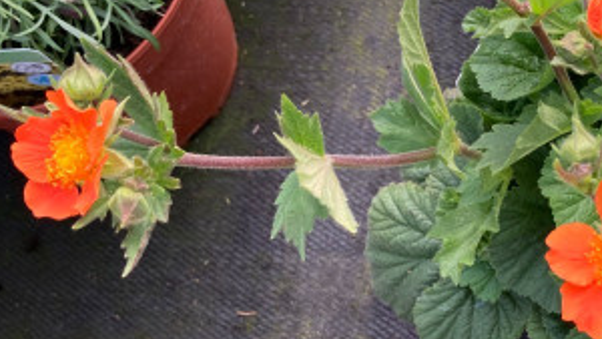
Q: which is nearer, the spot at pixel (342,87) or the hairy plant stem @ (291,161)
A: hairy plant stem @ (291,161)
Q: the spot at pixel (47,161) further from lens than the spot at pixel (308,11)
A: no
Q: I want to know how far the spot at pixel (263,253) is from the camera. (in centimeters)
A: 65.3
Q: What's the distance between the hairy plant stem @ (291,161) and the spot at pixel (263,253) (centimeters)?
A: 20.2
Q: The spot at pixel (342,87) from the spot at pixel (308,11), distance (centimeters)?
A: 3.8
